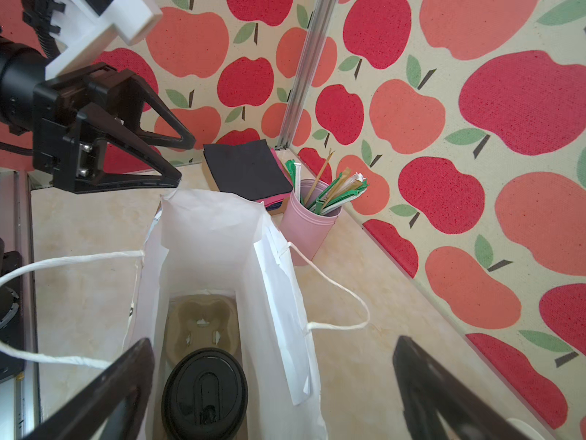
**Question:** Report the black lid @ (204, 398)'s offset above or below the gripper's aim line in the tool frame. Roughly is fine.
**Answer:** Go 7 in down.

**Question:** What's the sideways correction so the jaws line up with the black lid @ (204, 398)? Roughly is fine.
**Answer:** Something like 3 in left.

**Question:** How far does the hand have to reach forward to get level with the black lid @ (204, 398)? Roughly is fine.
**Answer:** 3 in more.

